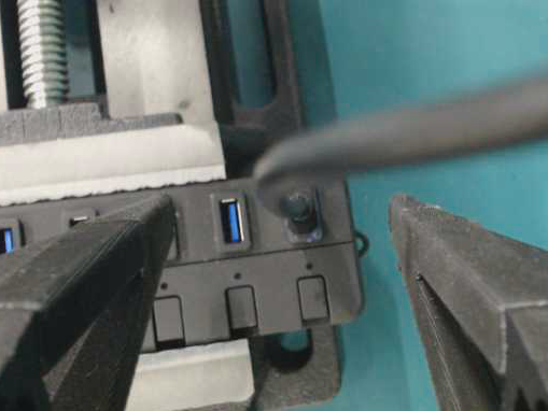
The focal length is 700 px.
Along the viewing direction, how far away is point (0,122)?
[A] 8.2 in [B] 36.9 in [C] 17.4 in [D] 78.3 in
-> A
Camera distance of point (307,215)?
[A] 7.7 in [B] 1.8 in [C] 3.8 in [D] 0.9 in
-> A
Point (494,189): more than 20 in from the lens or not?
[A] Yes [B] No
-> B
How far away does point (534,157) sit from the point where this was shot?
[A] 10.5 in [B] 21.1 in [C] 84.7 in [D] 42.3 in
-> A
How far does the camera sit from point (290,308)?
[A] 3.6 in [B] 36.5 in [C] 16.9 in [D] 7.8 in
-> D
